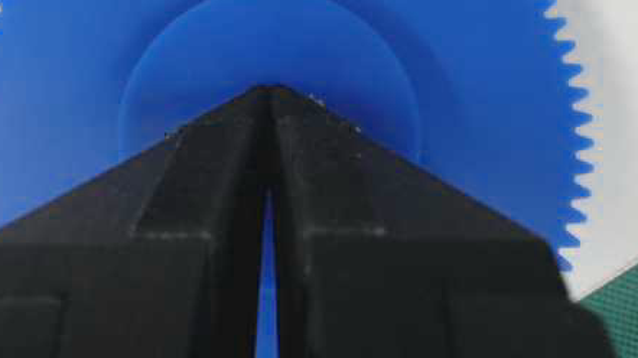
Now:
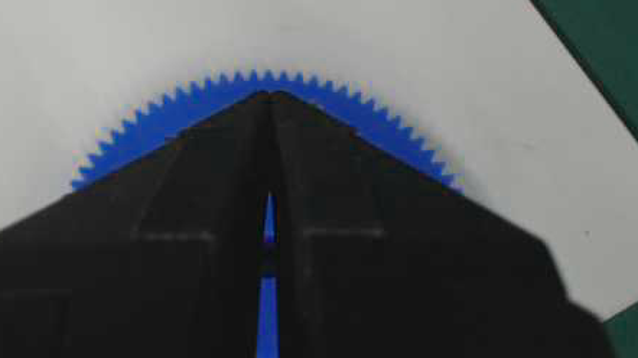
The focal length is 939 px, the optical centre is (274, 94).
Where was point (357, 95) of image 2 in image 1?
out of view
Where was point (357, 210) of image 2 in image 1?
on the gripper
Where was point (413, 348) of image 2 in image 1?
on the gripper
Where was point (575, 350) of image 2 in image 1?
on the gripper
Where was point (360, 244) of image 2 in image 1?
on the gripper
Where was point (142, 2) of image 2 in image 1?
out of view
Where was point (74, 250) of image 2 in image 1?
on the gripper
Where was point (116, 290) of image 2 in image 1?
on the gripper
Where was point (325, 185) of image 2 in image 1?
on the gripper
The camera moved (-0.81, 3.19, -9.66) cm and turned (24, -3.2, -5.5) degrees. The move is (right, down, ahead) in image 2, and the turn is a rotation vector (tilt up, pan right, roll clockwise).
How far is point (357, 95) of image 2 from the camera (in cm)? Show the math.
Same point in image 1: out of view, so can't triangulate
Depth by eye ~ 29.5 cm
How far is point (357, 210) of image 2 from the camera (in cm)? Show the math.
Same point in image 1: it moves with the camera, so can't triangulate
Depth by eye ~ 9.1 cm
